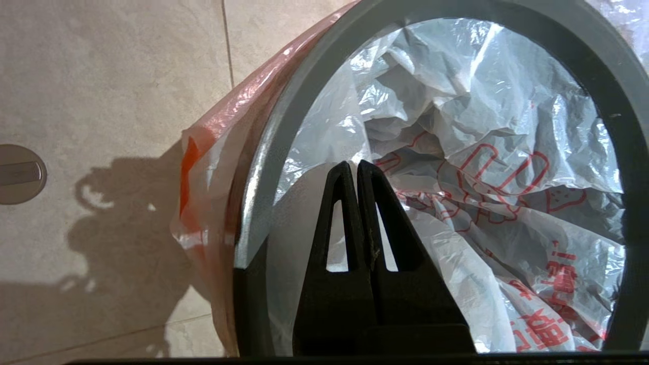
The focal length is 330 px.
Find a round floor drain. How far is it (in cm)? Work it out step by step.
Position in the image: (23, 173)
Edge pixels: (23, 147), (23, 202)
Size in pixels = 202 - 147 = 55 px
Real size ≈ 5.5 cm
Depth = focal length · real size / size in pixels = 330 · 5.5 / 55 = 33.0 cm
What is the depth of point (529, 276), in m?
0.211
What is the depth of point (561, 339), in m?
0.185
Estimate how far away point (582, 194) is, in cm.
20.0
